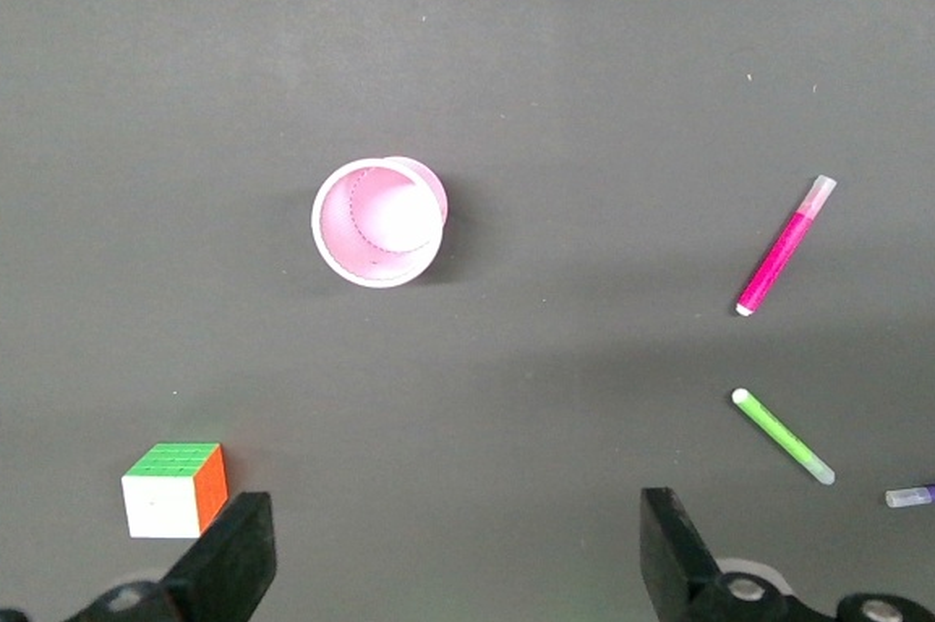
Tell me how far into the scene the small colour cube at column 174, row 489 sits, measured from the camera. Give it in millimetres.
Around 534 mm.
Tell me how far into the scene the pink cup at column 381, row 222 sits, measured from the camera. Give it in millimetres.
Around 529 mm.
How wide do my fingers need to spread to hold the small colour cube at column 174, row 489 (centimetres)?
The small colour cube at column 174, row 489: about 9.0 cm.
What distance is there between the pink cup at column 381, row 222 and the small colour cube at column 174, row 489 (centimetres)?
About 29.0 cm.
